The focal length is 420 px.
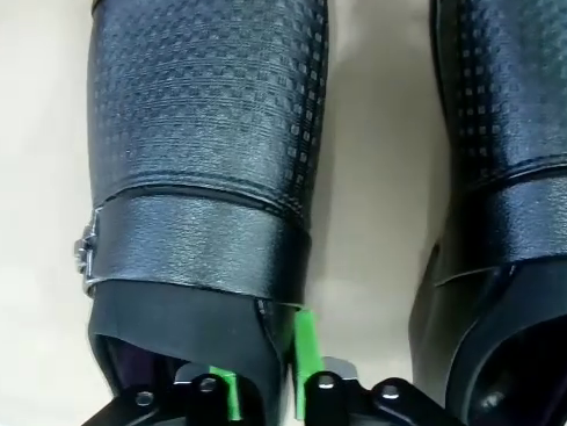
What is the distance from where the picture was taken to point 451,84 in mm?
135

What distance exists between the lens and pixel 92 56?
5.12 inches

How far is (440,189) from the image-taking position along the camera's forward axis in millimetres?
181

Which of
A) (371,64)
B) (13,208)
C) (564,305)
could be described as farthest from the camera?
(13,208)

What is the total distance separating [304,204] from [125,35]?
7.7 centimetres

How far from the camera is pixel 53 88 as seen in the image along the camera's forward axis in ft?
0.553

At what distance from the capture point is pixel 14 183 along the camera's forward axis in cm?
19.2

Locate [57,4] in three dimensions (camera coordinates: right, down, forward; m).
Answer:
(-0.098, -0.092, 0.151)

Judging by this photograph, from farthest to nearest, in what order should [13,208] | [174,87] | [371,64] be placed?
[13,208], [371,64], [174,87]

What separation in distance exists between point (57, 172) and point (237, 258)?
0.137 metres

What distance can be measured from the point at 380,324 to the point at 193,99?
6.28 inches

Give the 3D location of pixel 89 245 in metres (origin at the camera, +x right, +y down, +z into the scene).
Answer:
(-0.055, 0.009, 0.111)

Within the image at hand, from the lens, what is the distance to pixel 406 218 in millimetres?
189

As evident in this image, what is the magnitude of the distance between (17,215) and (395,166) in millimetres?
197

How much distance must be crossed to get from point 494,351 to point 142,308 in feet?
0.325

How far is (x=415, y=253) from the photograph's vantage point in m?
0.197

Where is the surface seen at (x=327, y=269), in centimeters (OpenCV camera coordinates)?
(2.2, 2.8, 20.4)

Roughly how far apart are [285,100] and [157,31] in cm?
4.4

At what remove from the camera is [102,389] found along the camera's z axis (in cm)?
26.1

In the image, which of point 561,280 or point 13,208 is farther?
point 13,208

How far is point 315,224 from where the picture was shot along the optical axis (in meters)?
0.193

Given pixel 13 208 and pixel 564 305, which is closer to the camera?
pixel 564 305

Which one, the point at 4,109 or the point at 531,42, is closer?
the point at 531,42
